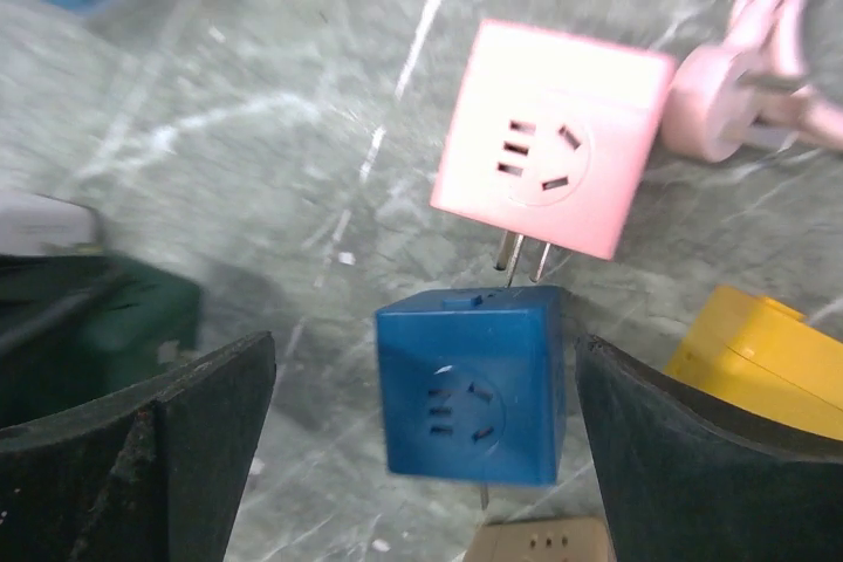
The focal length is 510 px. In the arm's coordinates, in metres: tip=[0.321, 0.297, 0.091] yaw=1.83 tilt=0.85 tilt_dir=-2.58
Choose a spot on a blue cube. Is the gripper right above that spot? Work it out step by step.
Blue cube: pixel (468, 340)
Going straight down, the gripper lands at: (441, 332)
Gap right in the image ≈ 0.009 m
Gap up in the image ≈ -0.001 m
Image right, in the arm's axes = (cos(yaw), sin(yaw)) = (cos(1.83), sin(1.83)) = (-0.256, 0.967)
Image up, in the arm's axes = (-sin(yaw), cos(yaw)) = (-0.967, -0.256)
Move = gap right * image right + gap up * image up = 0.009 * (-0.256, 0.967) + (-0.001) * (-0.967, -0.256) = (-0.001, 0.009) m
Target = tip + move = (0.321, 0.297) + (-0.001, 0.009) = (0.320, 0.306) m
Distance to move = sqrt((-0.001)^2 + 0.009^2) = 0.009 m
Lined up (within 0.02 m)? 0.009 < 0.02, so yes
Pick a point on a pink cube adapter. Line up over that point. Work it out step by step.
Pink cube adapter: pixel (562, 96)
Going straight down, the gripper lands at: (441, 332)
Gap right in the image ≈ 0.038 m
Gap up in the image ≈ 0.072 m
Image right, in the arm's axes = (cos(yaw), sin(yaw)) = (cos(1.83), sin(1.83)) = (-0.256, 0.967)
Image up, in the arm's axes = (-sin(yaw), cos(yaw)) = (-0.967, -0.256)
Move = gap right * image right + gap up * image up = 0.038 * (-0.256, 0.967) + 0.072 * (-0.967, -0.256) = (-0.079, 0.018) m
Target = tip + move = (0.321, 0.297) + (-0.079, 0.018) = (0.242, 0.315) m
Distance to move = sqrt((-0.079)^2 + 0.018^2) = 0.081 m
Lined up before the move (within 0.02 m)? 0.081 >= 0.02, so no
